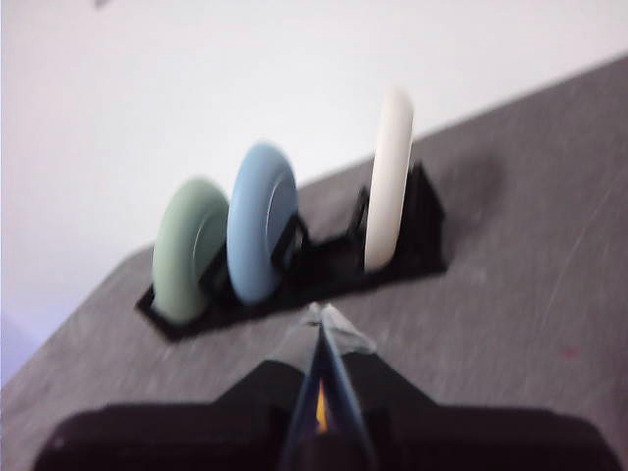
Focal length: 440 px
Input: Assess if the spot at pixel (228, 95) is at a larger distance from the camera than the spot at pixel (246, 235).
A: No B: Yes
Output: B
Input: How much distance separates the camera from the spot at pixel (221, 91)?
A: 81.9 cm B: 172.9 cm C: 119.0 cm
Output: A
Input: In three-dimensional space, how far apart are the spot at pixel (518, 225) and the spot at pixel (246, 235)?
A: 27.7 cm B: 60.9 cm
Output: A
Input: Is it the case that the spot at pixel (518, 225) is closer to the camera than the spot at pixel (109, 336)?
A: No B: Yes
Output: B
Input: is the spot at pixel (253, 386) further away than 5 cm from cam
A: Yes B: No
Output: A
